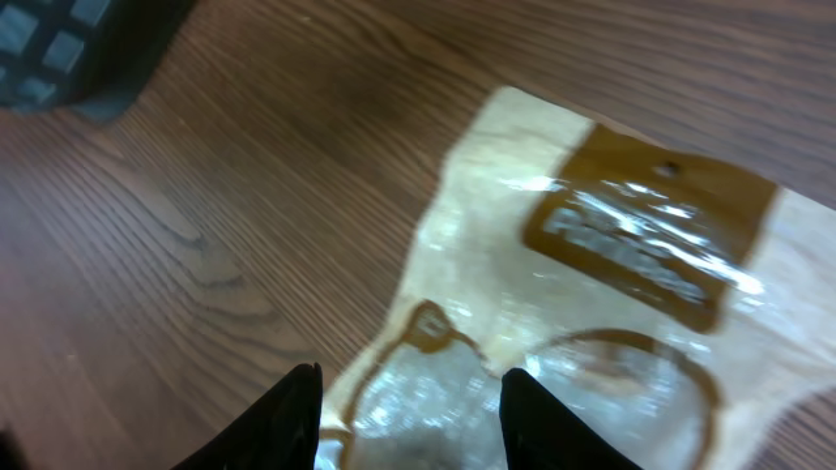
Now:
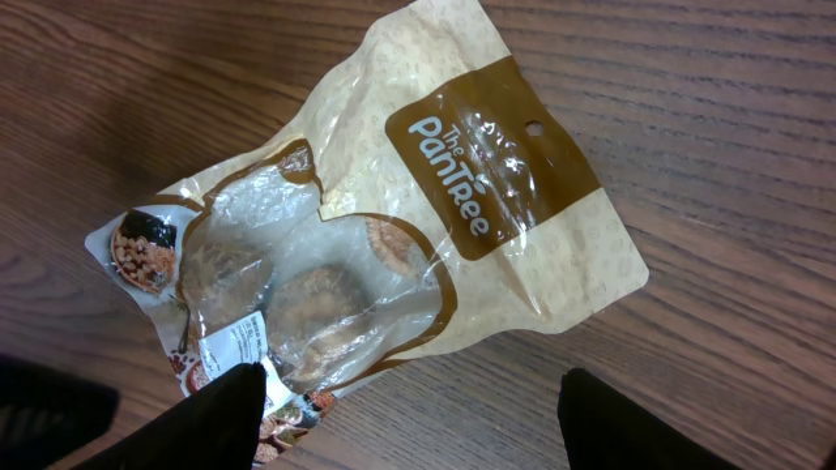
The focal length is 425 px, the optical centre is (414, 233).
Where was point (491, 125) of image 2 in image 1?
moved
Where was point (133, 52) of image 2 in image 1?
[484, 92]
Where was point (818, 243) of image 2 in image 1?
out of view
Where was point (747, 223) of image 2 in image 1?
out of view
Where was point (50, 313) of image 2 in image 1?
[256, 371]
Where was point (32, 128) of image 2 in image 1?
[306, 144]
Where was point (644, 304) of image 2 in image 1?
out of view
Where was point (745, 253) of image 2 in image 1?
out of view
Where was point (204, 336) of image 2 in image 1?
out of view
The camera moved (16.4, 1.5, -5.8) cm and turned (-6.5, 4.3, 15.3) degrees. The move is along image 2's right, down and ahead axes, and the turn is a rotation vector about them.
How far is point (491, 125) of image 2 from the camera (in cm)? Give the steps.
Same point in image 1: it moved, so can't triangulate
Estimated depth ≈ 17.1 cm
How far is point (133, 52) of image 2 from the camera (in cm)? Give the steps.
Same point in image 1: (484, 92)
Lens distortion: small
Corrected for the turn = (484, 92) rotated by (6.5, -4.3, -15.3) degrees = (407, 28)
Shift in x = 407 − 133 = 274 px
Pixels from centre = 407 − 414 = -7 px
Depth = (focal length × move right − pixels from centre × move ahead) / shift = (425 × 16.4 − (-7) × (-5.8)) / 274 = (6970 − 40.6) / 274 = 6929.4 / 274 = 25.3 cm
